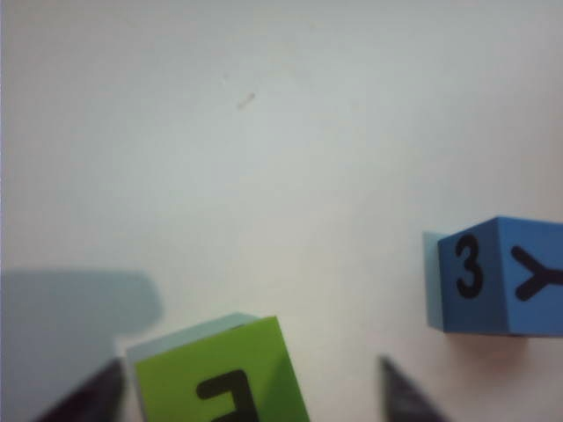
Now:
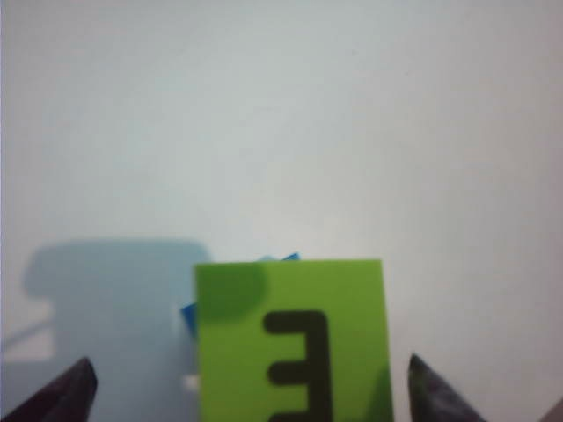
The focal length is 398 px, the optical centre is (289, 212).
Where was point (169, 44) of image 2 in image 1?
[440, 63]
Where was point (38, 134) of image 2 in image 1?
[336, 109]
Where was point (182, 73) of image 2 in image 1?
[448, 87]
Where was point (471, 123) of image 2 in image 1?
out of view
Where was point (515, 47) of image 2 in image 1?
out of view
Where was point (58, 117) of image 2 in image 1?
[353, 99]
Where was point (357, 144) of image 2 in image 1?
out of view
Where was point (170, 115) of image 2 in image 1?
[436, 117]
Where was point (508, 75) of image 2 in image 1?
out of view
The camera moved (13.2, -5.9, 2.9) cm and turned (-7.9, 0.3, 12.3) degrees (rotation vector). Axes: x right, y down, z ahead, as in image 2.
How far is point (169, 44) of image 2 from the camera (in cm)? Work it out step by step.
Match in image 1: (440, 63)
Lens distortion: small
Corrected for the turn = (440, 63) rotated by (7.9, -0.3, -12.3) degrees = (404, -34)
Disparity in x = 404 − 169 = 235 px
Pixels from centre = 404 − 289 = 115 px
Depth = (focal length × move right − pixels from centre × move ahead) / disparity = (398 × 13.2 − 115 × 2.9) / 235 = (5253.6 − 333.5) / 235 = 4920.1 / 235 = 20.9 cm
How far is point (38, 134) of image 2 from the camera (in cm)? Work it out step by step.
Match in image 1: (336, 109)
Lens distortion: small
Corrected for the turn = (336, 109) rotated by (7.9, -0.3, -12.3) degrees = (306, 40)
Disparity in x = 306 − 38 = 268 px
Pixels from centre = 306 − 289 = 17 px
Depth = (focal length × move right − pixels from centre × move ahead) / disparity = (398 × 13.2 − 17 × 2.9) / 268 = (5253.6 − 49.3) / 268 = 5204.3 / 268 = 19.4 cm
